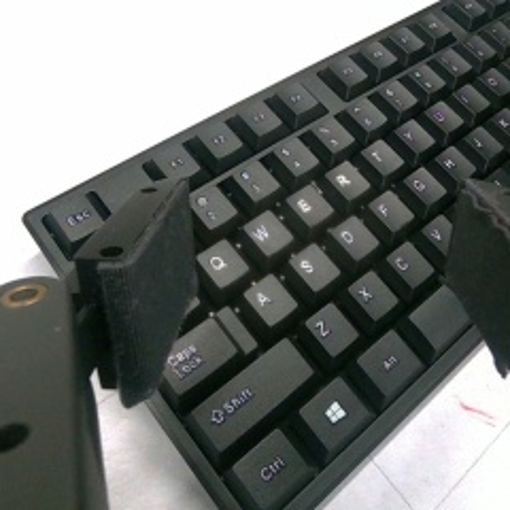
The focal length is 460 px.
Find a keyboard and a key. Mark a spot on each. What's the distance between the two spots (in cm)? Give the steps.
Keyboard: pixel (330, 334), depth ≈ 14.5 cm
Key: pixel (239, 411), depth ≈ 13.1 cm
Offset across the image ≈ 3.3 cm
Depth offset = 14.5 - 13.1 = 1.4 cm
Distance = √(offset across the image² + depth offset²) = √(3.3² + 1.4²) = 3.6 cm
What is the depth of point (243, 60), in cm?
22.0
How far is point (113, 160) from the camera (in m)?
0.18
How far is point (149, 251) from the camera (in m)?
0.08
